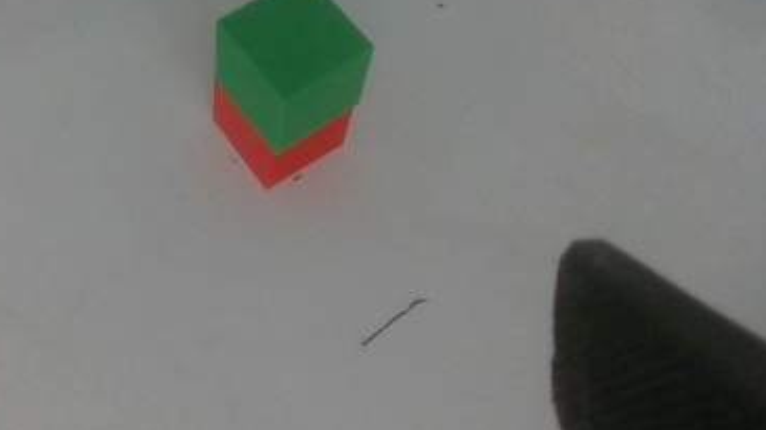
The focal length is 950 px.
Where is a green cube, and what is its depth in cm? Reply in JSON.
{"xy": [294, 51], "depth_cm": 40.4}
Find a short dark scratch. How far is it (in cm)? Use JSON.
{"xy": [420, 301], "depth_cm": 45.0}
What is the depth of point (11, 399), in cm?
42.4
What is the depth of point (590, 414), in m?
0.108
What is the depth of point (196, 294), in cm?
45.1
